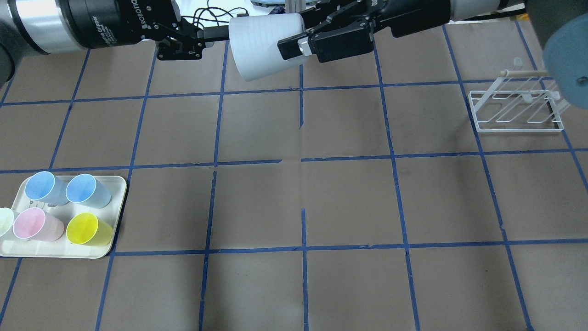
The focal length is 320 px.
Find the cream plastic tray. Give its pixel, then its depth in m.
(59, 217), 0.851 m
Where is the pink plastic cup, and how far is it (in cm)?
(31, 223), 80.4 cm
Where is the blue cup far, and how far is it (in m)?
(42, 186), 0.843 m
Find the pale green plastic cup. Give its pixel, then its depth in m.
(7, 216), 0.804 m
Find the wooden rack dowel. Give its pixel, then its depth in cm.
(502, 73), 76.0 cm
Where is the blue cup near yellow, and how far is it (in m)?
(82, 188), 0.838 m
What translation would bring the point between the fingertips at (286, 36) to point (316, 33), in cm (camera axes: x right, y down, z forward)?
3.3, 1.9, -5.3
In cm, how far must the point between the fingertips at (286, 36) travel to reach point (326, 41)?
9.0
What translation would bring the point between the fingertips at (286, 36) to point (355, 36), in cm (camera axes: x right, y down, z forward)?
7.0, 3.3, -8.1
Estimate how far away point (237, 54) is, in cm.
37.1
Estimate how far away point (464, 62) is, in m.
0.989
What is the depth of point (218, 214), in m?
0.832
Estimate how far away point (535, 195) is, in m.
0.807
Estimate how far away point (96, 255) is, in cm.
80.0
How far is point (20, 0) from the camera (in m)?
0.330
